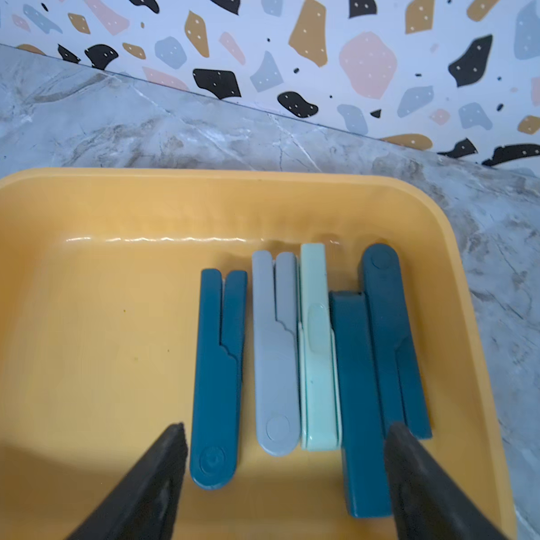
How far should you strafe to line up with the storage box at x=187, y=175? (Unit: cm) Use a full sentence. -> The arm's lateral step to align the jaws with the storage box at x=187, y=175 is 7.8 centimetres to the left.
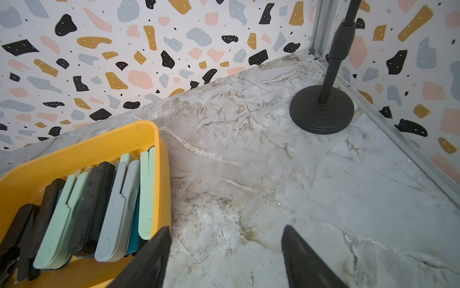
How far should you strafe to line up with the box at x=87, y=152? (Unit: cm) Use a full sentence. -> The arm's lateral step to align the jaws with the box at x=87, y=152 is 29.8 centimetres to the left.
